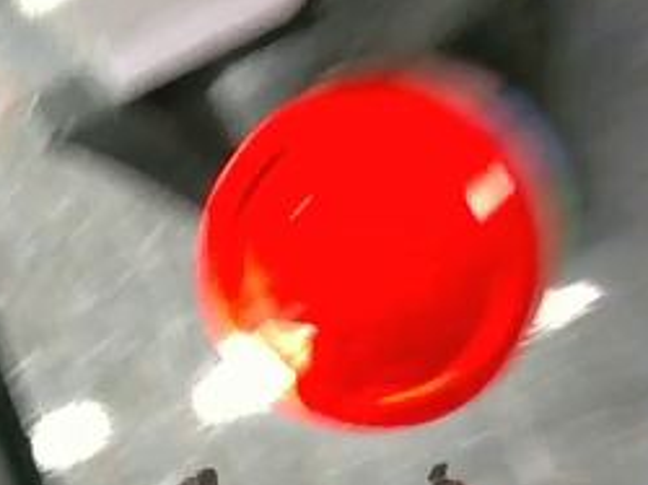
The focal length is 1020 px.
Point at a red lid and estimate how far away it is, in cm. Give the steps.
Location: (374, 242)
Edge pixels: (252, 138), (509, 359)
Span in pixels = √((509 - 252)² + (359 - 138)²) = 339 px
Actual span ≈ 5.9 cm
Depth = focal length · actual span / span in pixels = 1020 · 5.9 / 339 = 17.8 cm
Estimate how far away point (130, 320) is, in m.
0.357
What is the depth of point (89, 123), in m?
0.208
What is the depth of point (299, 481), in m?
0.350
